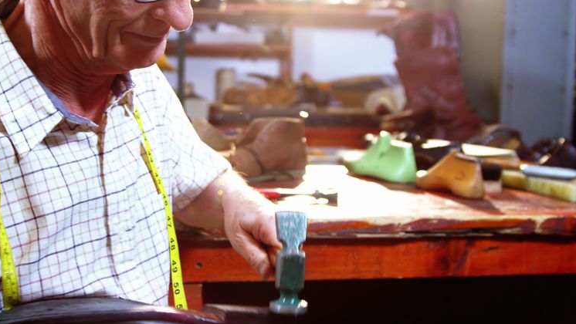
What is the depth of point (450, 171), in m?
2.029
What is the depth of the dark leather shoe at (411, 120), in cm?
391.6
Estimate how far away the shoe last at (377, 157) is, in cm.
235.0
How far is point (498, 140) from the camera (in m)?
3.191
